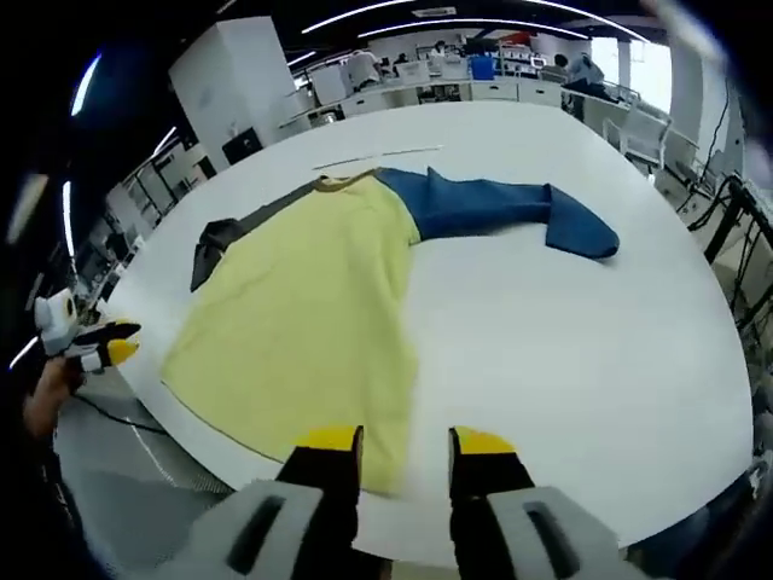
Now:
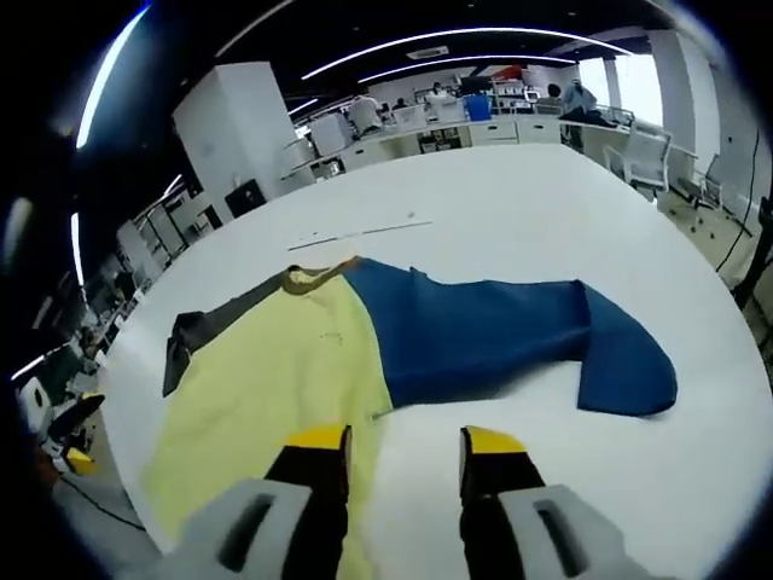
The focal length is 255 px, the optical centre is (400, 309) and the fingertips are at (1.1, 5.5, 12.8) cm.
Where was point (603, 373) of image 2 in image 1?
[562, 229]
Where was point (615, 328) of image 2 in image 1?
[570, 207]
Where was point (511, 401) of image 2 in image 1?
[499, 239]
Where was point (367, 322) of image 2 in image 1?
[396, 199]
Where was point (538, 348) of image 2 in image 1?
[515, 209]
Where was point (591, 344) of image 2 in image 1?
[551, 212]
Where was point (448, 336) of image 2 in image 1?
[457, 204]
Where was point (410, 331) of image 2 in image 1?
[430, 203]
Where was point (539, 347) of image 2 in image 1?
[516, 208]
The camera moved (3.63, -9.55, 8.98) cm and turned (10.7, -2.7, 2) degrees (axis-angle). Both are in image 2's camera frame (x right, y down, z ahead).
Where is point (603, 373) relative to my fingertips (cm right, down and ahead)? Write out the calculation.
In image 1: (562, 229)
Lens distortion: too large to triangulate
Depth by eye ≈ 13.8 cm
Right of the camera ≈ 14.7 cm
Down from the camera ≈ 4.6 cm
From the fingertips = (right, down, depth) − fingertips = (14.7, 4.6, 13.8) − (1.1, 5.5, 12.8) = (13.6, -0.9, 1.0) cm
If I closed now, would that point be between the fingertips? no
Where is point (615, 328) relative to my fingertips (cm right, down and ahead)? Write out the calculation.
In image 1: (570, 207)
Lens distortion: too large to triangulate
Depth by eye ≈ 15.1 cm
Right of the camera ≈ 17.3 cm
Down from the camera ≈ 1.5 cm
From the fingertips = (right, down, depth) − fingertips = (17.3, 1.5, 15.1) − (1.1, 5.5, 12.8) = (16.2, -4.0, 2.3) cm
If I closed now, would that point be between the fingertips? no
